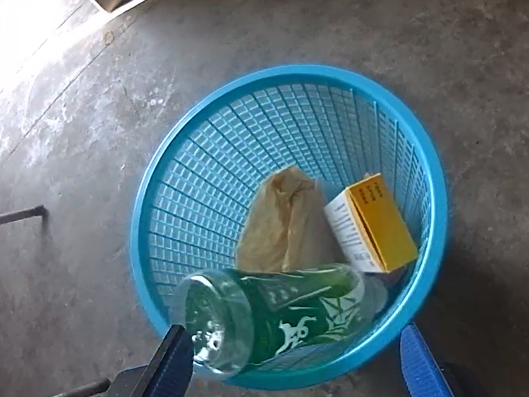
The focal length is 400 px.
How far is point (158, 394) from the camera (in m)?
0.09
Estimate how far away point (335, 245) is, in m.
0.39
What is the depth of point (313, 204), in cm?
38.8
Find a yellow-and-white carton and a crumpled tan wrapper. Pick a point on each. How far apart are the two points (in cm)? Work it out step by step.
Yellow-and-white carton: at (373, 222), depth ≈ 28.2 cm
Crumpled tan wrapper: at (282, 222), depth ≈ 37.5 cm
Offset across the image ≈ 6.9 cm
Depth offset = 37.5 - 28.2 = 9.3 cm
Straight-line distance = sqrt(offset across the image^2 + depth offset^2) = sqrt(6.9^2 + 9.3^2) = 11.6 cm
